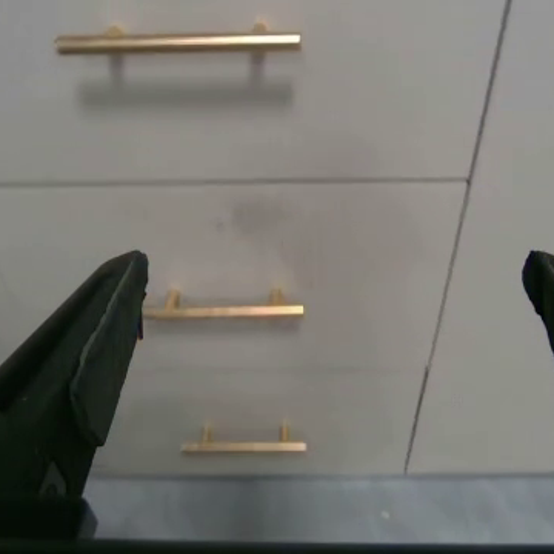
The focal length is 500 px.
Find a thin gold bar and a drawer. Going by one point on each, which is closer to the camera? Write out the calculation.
Thin gold bar: pixel (113, 43), depth ≈ 28.7 cm
Drawer: pixel (356, 108), depth ≈ 34.5 cm
Comparison: 28.7 < 34.5
Answer: thin gold bar
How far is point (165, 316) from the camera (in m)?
0.456
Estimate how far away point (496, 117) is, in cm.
35.3
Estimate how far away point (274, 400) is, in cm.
57.3
